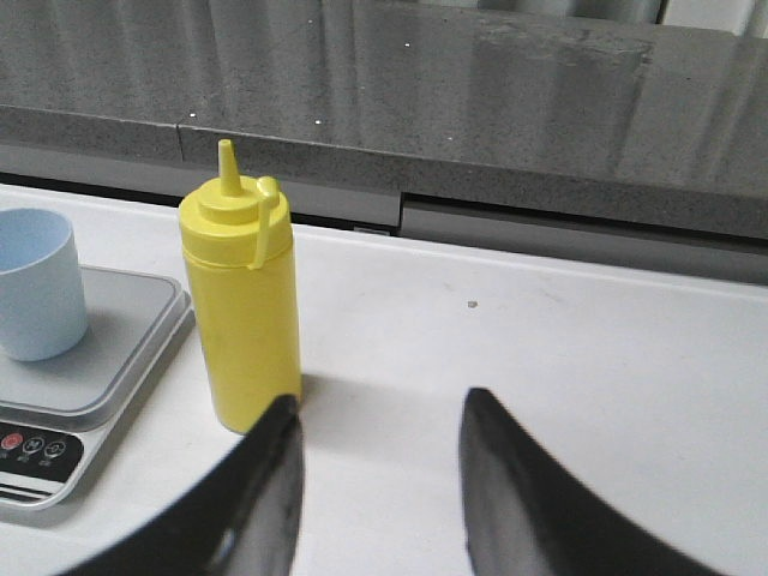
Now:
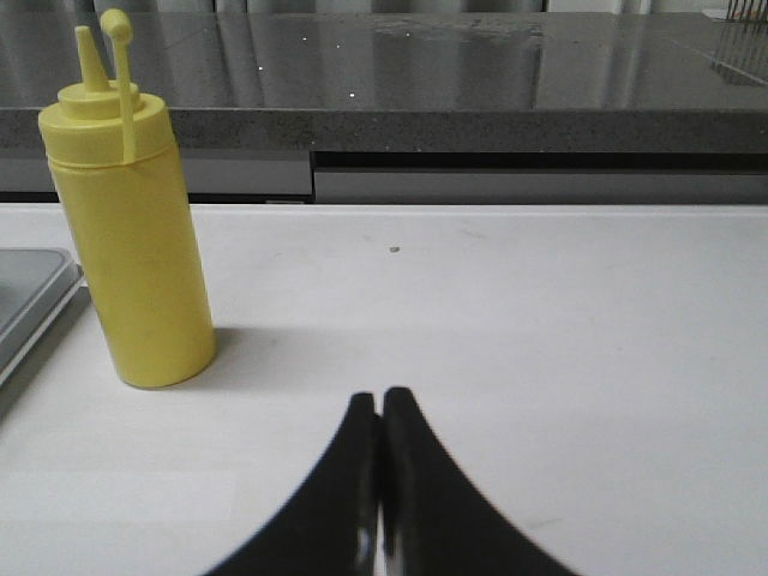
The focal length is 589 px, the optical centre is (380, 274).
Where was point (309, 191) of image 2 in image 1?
[395, 223]
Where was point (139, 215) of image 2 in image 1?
[254, 302]
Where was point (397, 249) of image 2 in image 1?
[475, 303]
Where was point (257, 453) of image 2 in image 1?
[333, 519]
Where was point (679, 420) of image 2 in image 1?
[726, 550]
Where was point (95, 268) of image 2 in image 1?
[211, 337]
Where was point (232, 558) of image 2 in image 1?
on the gripper
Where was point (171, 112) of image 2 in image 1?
[277, 141]
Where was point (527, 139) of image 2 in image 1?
[620, 208]
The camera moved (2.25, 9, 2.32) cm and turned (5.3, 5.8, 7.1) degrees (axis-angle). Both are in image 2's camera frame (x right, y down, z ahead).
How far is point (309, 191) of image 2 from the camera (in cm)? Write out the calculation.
In image 1: (395, 223)
Lens distortion: small
Corrected for the turn = (395, 223) rotated by (-5.3, -5.8, -7.1) degrees = (332, 280)
Parallax in y = 280 - 191 = 89 px
Pixels from centre = 280 - 274 = 6 px
Depth = (focal length * move down - pixels from centre * move ahead) / parallax = (589 * 9 - 6 * 2.32) / 89 = (5301 - 13.92) / 89 = 5287.08 / 89 = 59.4 cm
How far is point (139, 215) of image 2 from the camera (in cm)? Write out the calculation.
In image 1: (254, 302)
Lens distortion: small
Corrected for the turn = (254, 302) rotated by (-5.3, -5.8, -7.1) degrees = (197, 378)
Parallax in y = 378 - 215 = 163 px
Pixels from centre = 378 - 274 = 104 px
Depth = (focal length * move down - pixels from centre * move ahead) / parallax = (589 * 9 - 104 * 2.32) / 163 = (5301 - 241.28) / 163 = 5059.72 / 163 = 31.0 cm
